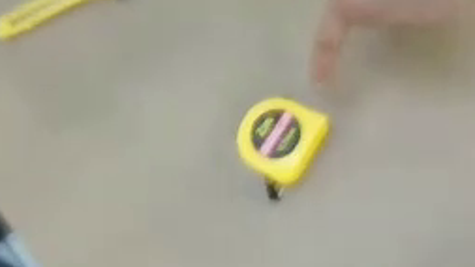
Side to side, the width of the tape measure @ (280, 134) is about 5.9 centimeters.
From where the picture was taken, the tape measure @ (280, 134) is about 49.9 centimeters away.
